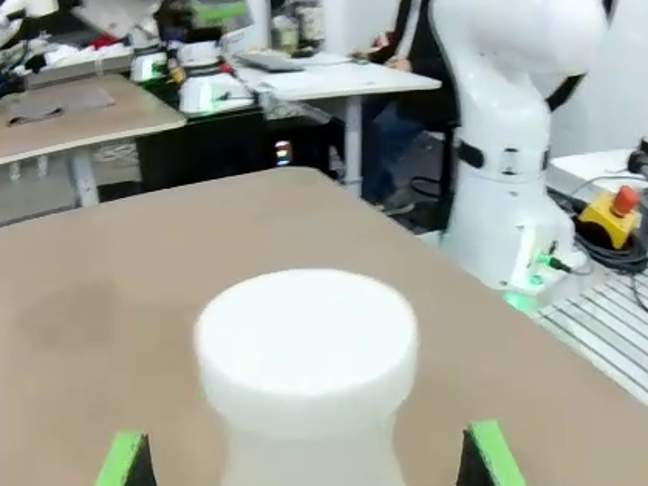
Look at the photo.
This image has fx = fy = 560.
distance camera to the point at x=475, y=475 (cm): 12.1
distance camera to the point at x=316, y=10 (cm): 410.9
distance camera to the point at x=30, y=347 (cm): 38.8
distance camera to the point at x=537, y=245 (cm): 68.3
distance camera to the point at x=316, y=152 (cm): 256.3
